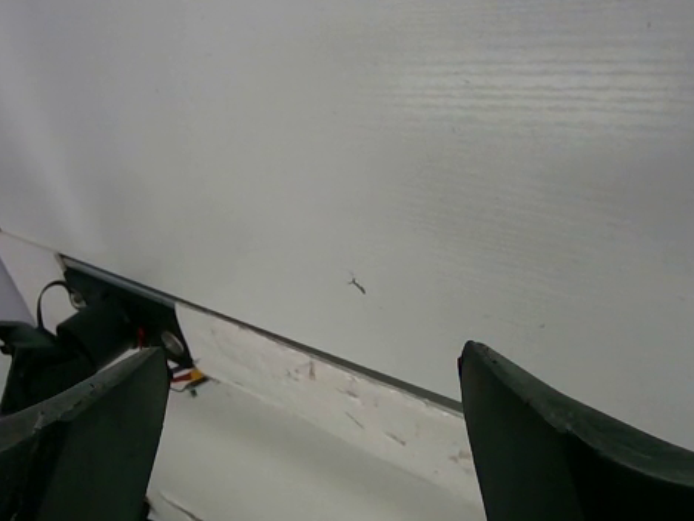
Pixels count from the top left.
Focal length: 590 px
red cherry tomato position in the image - Red cherry tomato not found
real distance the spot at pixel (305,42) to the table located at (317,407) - 28.9 cm
